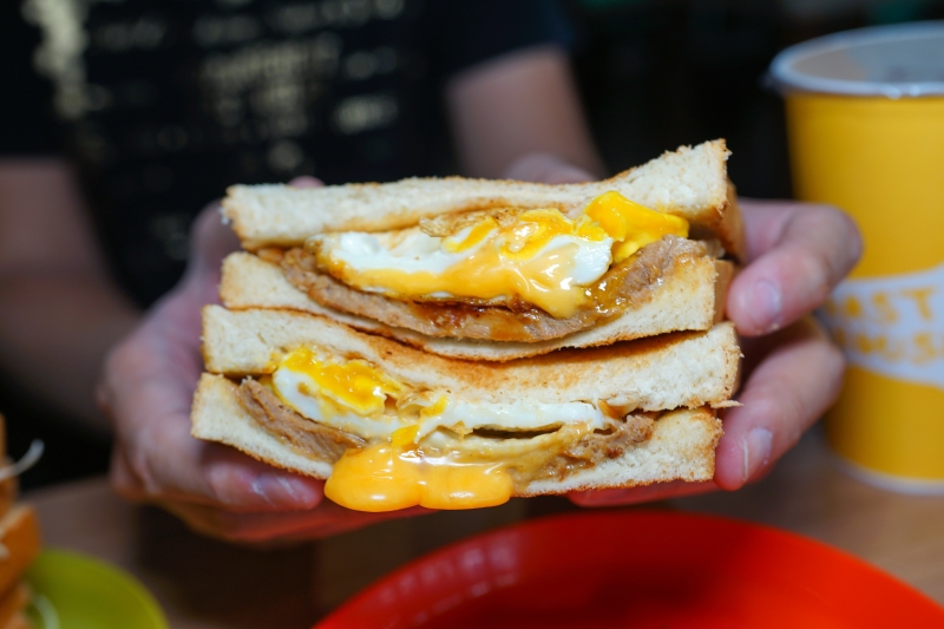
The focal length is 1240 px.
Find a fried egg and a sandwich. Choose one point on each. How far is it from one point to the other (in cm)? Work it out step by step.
Fried egg: at (500, 256), depth ≈ 27.6 cm
Sandwich: at (479, 334), depth ≈ 27.9 cm
Gap across the image ≈ 1.8 cm
Depth gap = 27.9 - 27.6 = 0.3 cm
Total distance = √(gap across the image² + depth gap²) = √(1.8² + 0.3²) = 1.8 cm
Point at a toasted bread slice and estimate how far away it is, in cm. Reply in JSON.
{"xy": [491, 381], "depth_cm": 28.2}
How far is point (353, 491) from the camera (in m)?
0.265
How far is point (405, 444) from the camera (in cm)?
27.3
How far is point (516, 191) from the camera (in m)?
0.291
